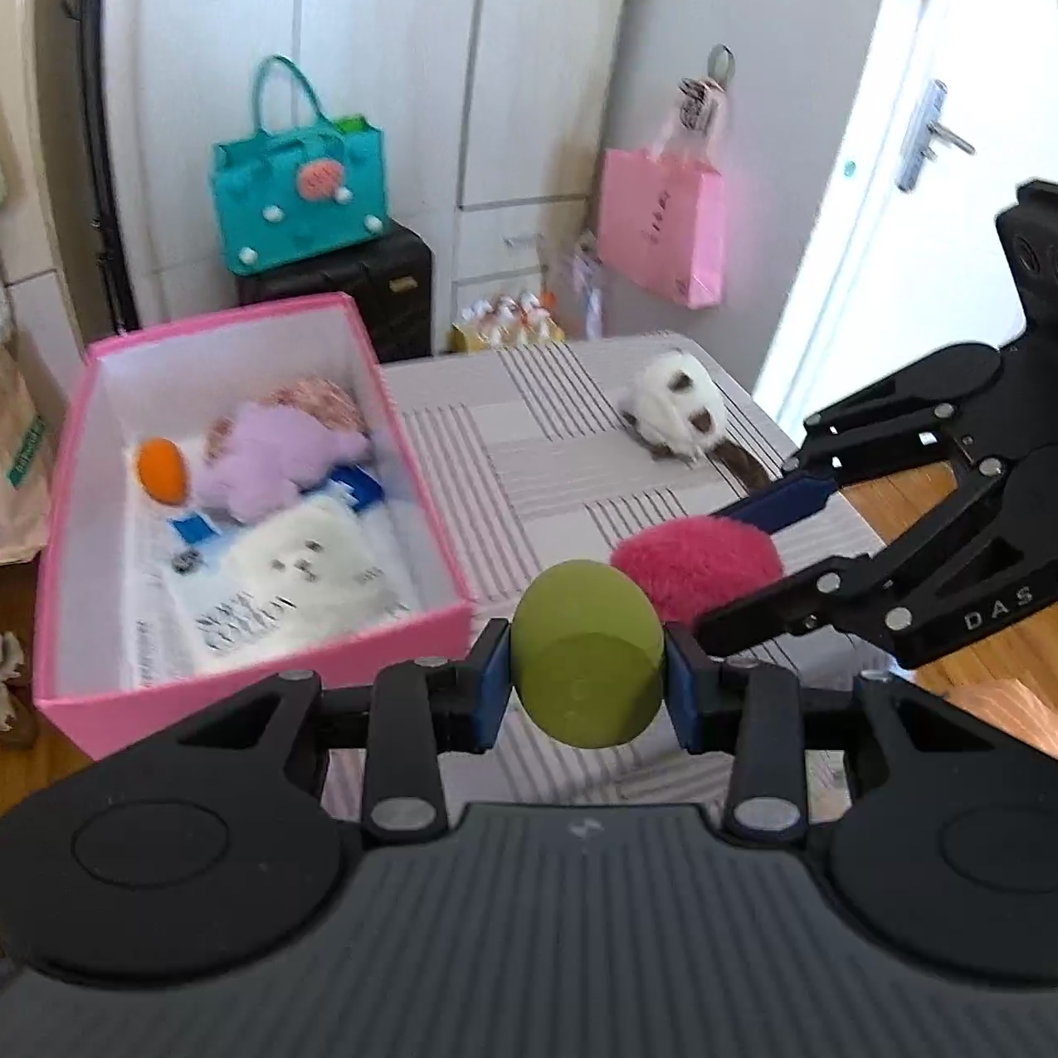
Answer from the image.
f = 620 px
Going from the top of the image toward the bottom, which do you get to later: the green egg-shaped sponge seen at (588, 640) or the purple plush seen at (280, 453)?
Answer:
the green egg-shaped sponge
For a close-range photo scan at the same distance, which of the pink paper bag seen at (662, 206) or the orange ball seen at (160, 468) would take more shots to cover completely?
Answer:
the pink paper bag
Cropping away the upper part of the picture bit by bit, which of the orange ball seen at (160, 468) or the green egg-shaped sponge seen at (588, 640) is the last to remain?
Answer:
the green egg-shaped sponge
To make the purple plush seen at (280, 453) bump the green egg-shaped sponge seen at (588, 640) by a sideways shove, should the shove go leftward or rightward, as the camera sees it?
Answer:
rightward
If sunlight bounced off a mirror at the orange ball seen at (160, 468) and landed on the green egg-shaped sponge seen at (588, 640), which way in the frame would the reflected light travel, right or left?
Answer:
right
